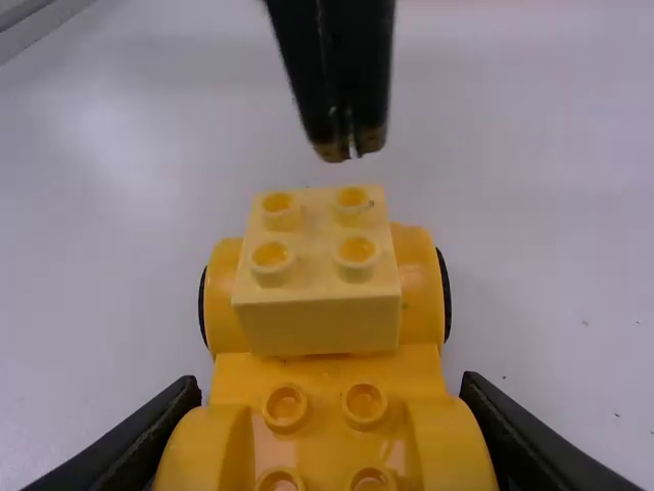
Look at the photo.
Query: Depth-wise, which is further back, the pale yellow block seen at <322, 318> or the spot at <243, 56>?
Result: The more distant is the spot at <243, 56>.
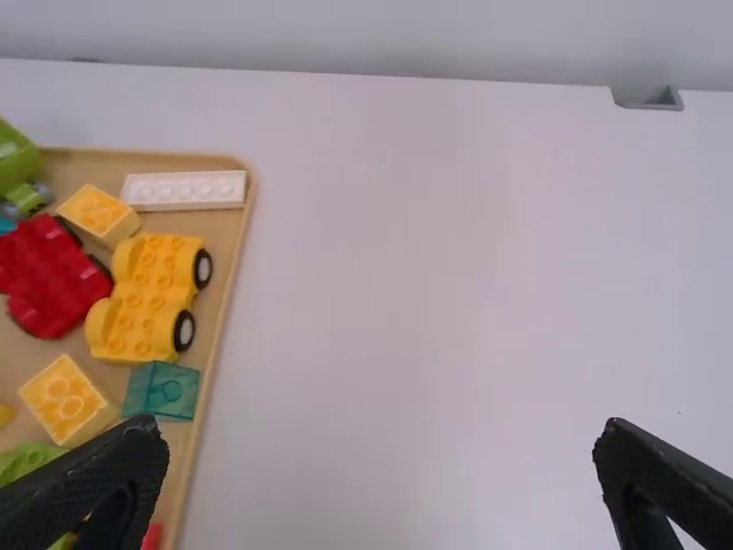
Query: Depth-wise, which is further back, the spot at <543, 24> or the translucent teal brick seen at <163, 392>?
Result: The more distant is the spot at <543, 24>.
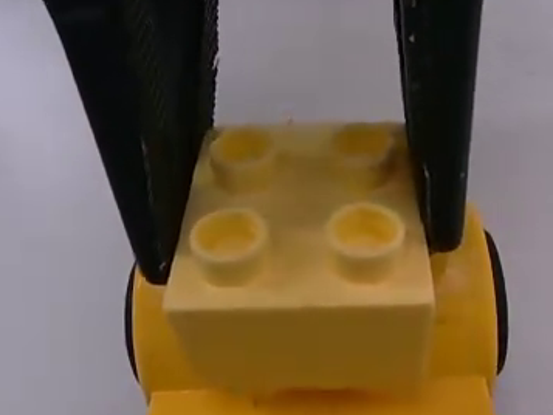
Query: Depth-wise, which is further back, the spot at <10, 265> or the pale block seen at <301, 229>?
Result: The more distant is the spot at <10, 265>.
